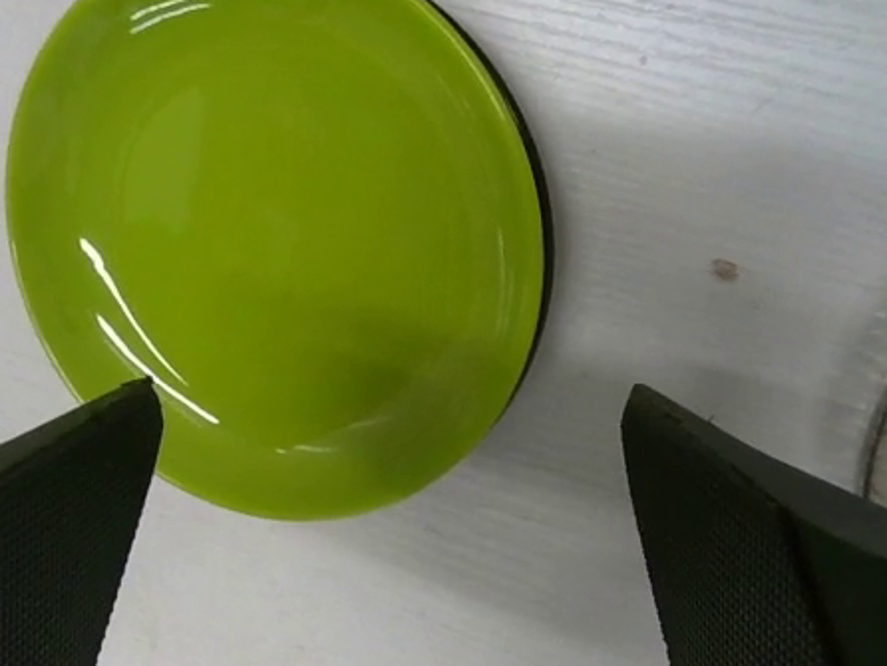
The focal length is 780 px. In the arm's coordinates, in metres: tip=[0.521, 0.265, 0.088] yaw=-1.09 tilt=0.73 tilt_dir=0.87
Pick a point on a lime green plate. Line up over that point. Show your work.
Lime green plate: at (273, 217)
Spot straight below the gripper: (468, 335)
Error right in the picture ≈ -0.058 m
Error up in the picture ≈ 0.028 m
Picture right, in the arm's axes = (cos(yaw), sin(yaw)) = (cos(-1.09), sin(-1.09)) = (0.462, -0.887)
Picture up, in the arm's axes = (-sin(yaw), cos(yaw)) = (0.887, 0.462)
Move = error right · picture right + error up · picture up = -0.058 · (0.462, -0.887) + 0.028 · (0.887, 0.462) = (-0.002, 0.064) m
Goal = tip + move = (0.521, 0.265) + (-0.002, 0.064) = (0.519, 0.329) m
Distance to move = √((-0.002)² + 0.064²) = 0.064 m
Lined up already (within 0.02 m)? 0.064 ≥ 0.02, so no
